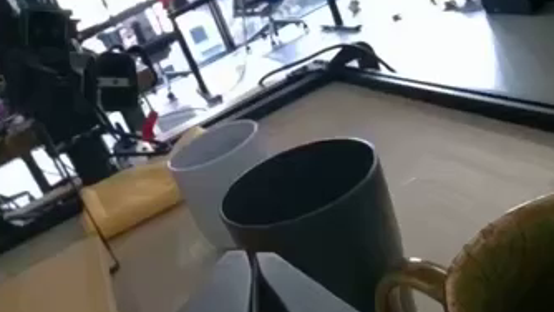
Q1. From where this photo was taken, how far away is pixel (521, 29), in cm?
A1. 303.2 centimetres

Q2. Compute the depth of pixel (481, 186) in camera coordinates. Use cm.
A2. 43.5 centimetres

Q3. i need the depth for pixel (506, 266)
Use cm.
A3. 19.9 centimetres

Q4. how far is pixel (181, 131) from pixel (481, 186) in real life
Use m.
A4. 0.497 metres

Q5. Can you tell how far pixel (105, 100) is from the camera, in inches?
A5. 23.8 inches

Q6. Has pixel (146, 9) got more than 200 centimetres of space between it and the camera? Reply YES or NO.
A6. YES

